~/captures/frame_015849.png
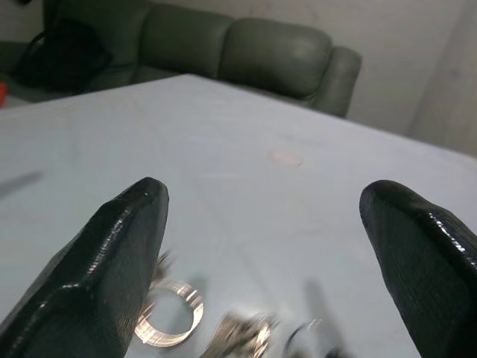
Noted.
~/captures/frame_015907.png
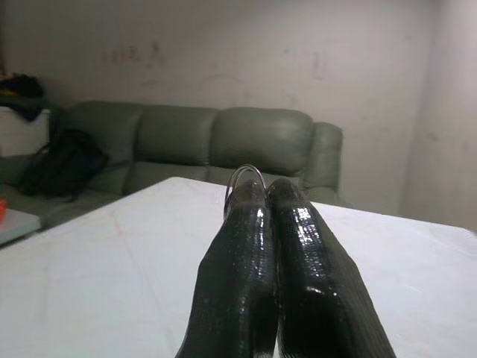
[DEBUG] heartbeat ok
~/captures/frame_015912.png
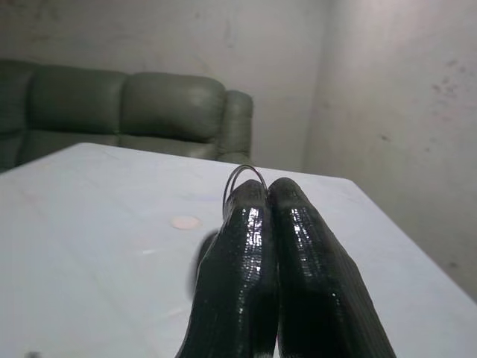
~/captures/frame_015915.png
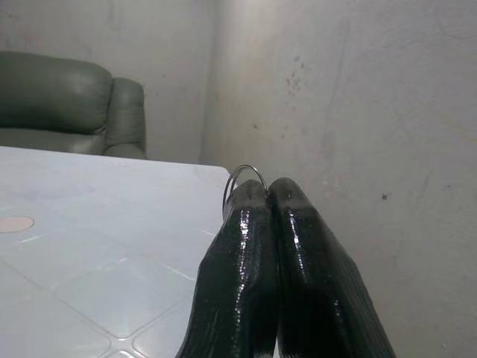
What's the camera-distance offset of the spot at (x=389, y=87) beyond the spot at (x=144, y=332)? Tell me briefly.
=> By about 6.2 inches.
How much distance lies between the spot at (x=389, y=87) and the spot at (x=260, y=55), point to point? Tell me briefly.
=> Approximately 22.6 inches.
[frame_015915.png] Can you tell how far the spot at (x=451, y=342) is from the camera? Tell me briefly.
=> Maybe 12.9 inches.
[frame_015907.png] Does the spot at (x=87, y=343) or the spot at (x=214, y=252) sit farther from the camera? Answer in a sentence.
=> The spot at (x=87, y=343) is further away.
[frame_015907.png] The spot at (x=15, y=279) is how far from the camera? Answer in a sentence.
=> The camera is 14.7 inches from the spot at (x=15, y=279).
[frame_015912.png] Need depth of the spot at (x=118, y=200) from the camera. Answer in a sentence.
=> Its depth is about 20.4 inches.
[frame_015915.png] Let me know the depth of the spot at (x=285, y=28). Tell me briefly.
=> Looks like 31.1 inches.
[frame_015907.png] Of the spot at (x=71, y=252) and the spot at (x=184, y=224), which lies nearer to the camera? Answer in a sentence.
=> The spot at (x=71, y=252) is closest.
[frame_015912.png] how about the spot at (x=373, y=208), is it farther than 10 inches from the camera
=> yes
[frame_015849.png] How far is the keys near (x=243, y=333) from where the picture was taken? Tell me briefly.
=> 7.1 inches.
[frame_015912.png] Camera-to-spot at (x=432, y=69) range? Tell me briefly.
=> Somewhere near 29.2 inches.
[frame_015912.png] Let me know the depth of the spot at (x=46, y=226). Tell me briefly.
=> Somewhere near 16.1 inches.
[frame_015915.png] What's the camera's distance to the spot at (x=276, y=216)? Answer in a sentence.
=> It's about 3.0 inches away.
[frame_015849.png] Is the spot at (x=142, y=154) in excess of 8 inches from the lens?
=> yes
